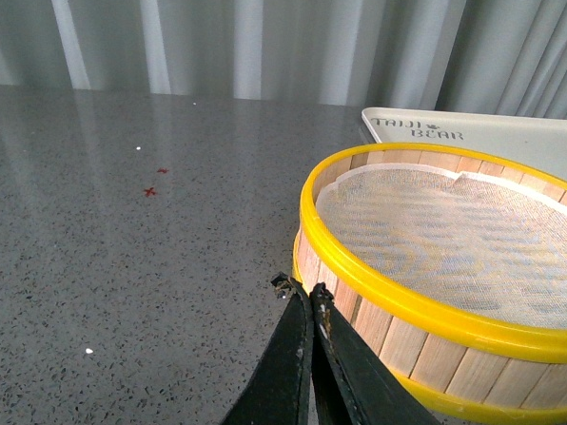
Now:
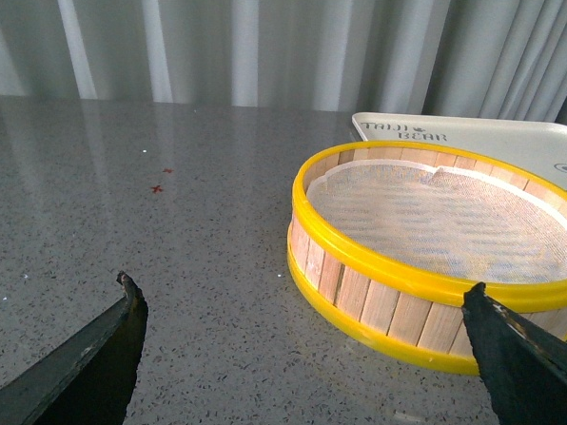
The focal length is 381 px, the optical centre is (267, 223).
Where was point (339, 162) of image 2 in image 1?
[351, 166]
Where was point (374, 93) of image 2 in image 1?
[384, 87]
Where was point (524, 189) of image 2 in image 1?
[560, 201]
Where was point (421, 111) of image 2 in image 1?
[435, 106]
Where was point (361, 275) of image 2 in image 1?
[382, 310]
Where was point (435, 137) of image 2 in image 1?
[450, 135]
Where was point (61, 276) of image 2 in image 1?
[37, 296]
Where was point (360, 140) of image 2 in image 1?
[371, 139]
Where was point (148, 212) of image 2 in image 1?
[139, 219]
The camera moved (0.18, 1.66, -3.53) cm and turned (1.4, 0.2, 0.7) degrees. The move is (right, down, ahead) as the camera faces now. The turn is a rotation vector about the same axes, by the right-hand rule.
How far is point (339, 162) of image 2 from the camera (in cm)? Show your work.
Match in image 1: (351, 166)
Lens distortion: small
Without the rotation = (351, 166) rotated by (-1.4, -0.2, -0.7) degrees = (349, 175)
Disparity in y = 175 - 162 = 13 px
Pixels from centre = 175 - 223 = -48 px
Depth = (focal length · move down - pixels from centre · move ahead) / disparity = (381 · 1.66 - (-48) · (-3.53)) / 13 = (632.46 - 169.44) / 13 = 463.02 / 13 = 35.6 cm
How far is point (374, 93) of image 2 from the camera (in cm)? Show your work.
Match in image 1: (384, 87)
Lens distortion: small
Without the rotation = (384, 87) rotated by (-1.4, -0.2, -0.7) degrees = (380, 96)
Disparity in x = 380 - 374 = 6 px, too small to triangulate
Depth by eye ≈ 70.7 cm
